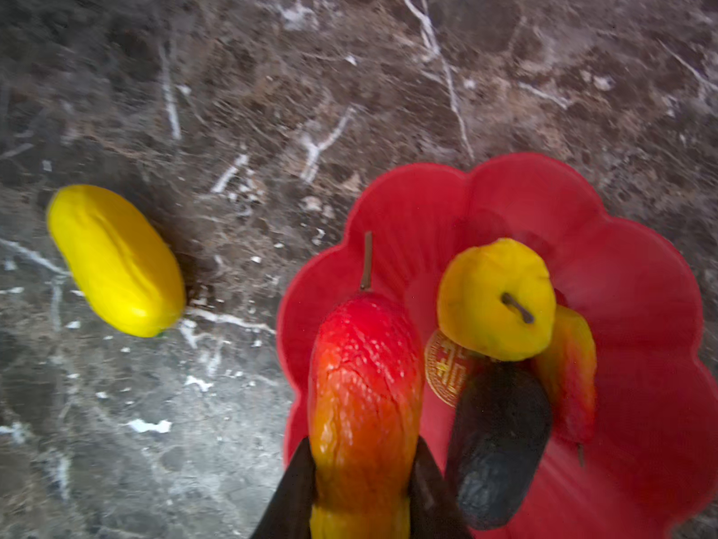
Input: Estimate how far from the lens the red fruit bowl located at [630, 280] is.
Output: About 18.8 centimetres.
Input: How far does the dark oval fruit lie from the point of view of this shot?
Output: About 16.5 centimetres.
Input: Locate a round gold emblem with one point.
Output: [446, 371]
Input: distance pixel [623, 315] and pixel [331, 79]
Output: About 26.7 centimetres.
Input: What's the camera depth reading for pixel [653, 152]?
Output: About 24.2 centimetres.
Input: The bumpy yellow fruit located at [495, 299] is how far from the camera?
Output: About 16.4 centimetres.
